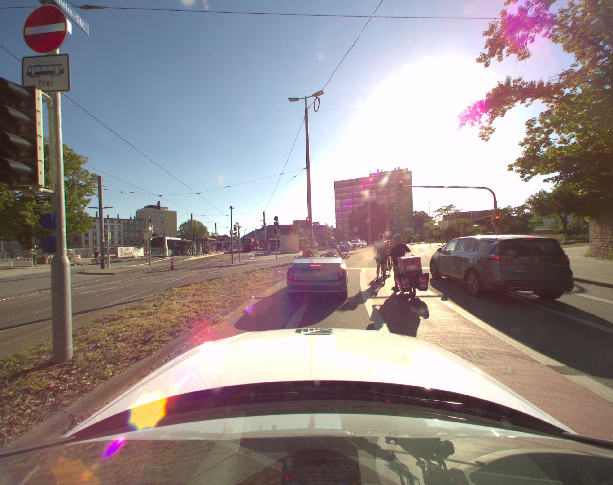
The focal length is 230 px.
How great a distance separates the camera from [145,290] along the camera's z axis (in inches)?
338

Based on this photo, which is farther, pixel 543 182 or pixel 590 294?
pixel 543 182

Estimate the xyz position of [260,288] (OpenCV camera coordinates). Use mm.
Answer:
(-1578, 1459, 7208)

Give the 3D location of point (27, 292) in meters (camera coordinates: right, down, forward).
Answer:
(-11.31, 2.02, 9.16)

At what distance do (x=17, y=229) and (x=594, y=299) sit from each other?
60.4 meters

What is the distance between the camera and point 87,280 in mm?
12503

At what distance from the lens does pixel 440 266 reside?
8503mm

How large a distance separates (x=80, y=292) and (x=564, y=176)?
24164 millimetres

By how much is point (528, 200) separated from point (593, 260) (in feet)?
146

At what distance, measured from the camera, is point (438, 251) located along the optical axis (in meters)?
8.36

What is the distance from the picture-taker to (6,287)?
1136 centimetres

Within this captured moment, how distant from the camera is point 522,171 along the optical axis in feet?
37.5

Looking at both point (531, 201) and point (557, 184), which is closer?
point (557, 184)

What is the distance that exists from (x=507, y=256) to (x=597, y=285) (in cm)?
526

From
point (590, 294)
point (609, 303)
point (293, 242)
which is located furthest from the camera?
point (293, 242)

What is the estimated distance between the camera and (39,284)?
38.6ft

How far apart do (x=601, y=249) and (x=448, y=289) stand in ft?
48.0

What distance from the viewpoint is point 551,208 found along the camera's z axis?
47.1 ft

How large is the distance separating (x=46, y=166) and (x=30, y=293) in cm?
1062

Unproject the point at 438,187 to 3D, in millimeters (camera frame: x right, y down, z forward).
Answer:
(9310, -3873, 16759)

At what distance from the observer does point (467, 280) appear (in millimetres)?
6460

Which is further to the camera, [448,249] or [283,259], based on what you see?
[283,259]

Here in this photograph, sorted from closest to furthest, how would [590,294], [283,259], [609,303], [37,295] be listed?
1. [609,303]
2. [590,294]
3. [37,295]
4. [283,259]
